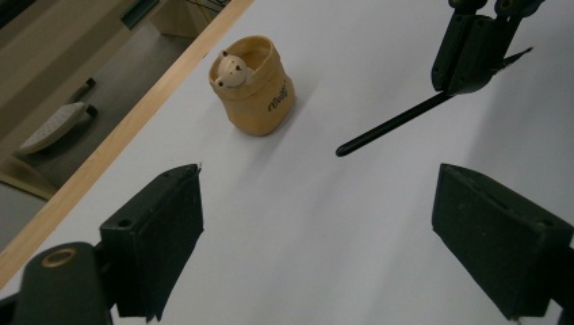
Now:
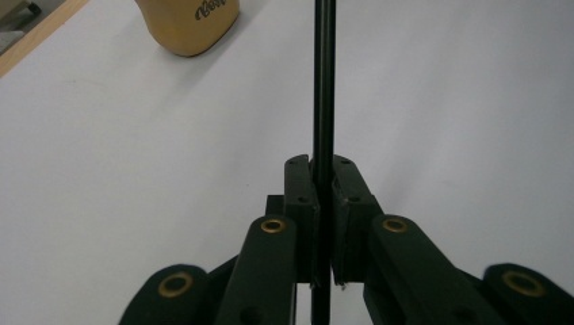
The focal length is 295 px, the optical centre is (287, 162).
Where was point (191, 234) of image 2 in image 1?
[286, 277]
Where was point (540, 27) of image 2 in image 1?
[538, 97]
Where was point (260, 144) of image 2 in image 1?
[329, 203]
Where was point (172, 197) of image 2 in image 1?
[266, 248]
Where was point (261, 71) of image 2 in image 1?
[321, 144]
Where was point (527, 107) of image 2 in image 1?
[536, 162]
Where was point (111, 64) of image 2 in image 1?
[198, 144]
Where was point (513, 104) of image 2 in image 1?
[525, 160]
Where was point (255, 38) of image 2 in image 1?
[311, 117]
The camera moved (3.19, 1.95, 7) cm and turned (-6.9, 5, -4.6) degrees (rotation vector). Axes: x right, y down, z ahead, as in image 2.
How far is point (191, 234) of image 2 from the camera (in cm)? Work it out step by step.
Match in image 1: (286, 277)
Lens distortion: small
Corrected for the turn = (286, 277) rotated by (6.9, -5, 4.6) degrees = (253, 237)
Parallax in x = 253 - 191 = 62 px
Pixels from centre = 253 - 287 = -34 px
Depth = (focal length × move right - pixels from centre × move ahead) / parallax = (295 × 3.19 - (-34) × 7) / 62 = (941.05 - (-238)) / 62 = 1179.05 / 62 = 19.0 cm
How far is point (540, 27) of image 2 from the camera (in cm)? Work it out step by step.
Match in image 1: (538, 97)
Lens distortion: small
Corrected for the turn = (538, 97) rotated by (6.9, -5, 4.6) degrees = (508, 83)
Parallax in y = 83 - 27 = 56 px
Pixels from centre = 83 - 162 = -79 px
Depth = (focal length × move down - pixels from centre × move ahead) / parallax = (295 × 1.95 - (-79) × 7) / 56 = (575.25 - (-553)) / 56 = 1128.25 / 56 = 20.1 cm
